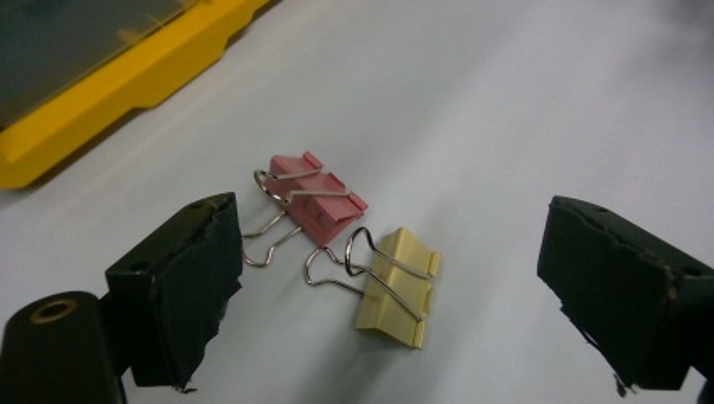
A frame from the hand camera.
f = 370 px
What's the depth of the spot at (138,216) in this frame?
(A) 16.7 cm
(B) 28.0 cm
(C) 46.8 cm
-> (A) 16.7 cm
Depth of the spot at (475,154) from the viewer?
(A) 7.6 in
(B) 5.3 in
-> (A) 7.6 in
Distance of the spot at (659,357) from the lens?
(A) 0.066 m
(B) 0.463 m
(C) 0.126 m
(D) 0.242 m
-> (A) 0.066 m
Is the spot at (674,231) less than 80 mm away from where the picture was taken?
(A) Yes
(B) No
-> (B) No
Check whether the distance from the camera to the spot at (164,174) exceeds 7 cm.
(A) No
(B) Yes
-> (B) Yes
